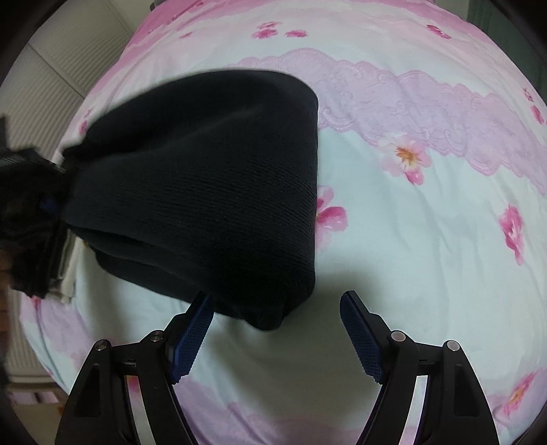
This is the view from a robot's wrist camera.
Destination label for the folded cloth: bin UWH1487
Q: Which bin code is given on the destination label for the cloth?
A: UWH1487
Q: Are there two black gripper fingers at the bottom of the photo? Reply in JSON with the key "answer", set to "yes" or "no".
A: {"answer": "yes"}
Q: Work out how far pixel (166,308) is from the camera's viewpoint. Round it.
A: It's 18 cm away.
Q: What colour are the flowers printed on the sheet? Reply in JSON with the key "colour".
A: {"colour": "pink"}
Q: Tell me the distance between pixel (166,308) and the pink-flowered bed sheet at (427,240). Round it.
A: The distance is about 25 cm.
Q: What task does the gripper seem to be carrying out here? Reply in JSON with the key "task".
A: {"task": "handling a piece of dark folded fabric on a flowered sheet"}
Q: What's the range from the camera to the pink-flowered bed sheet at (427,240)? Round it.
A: 14 cm or so.
